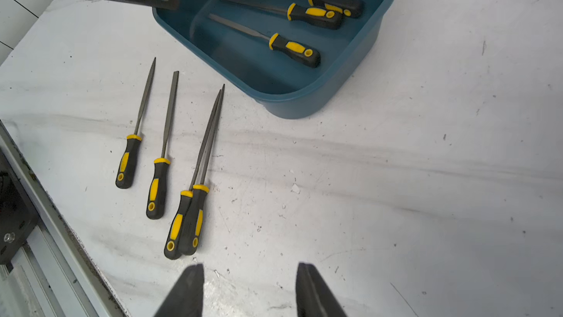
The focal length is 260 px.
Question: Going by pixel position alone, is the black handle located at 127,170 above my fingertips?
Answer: Yes.

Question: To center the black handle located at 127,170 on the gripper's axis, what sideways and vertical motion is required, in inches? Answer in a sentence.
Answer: It's 5.8 in left and 3.4 in down in the gripper's frame.

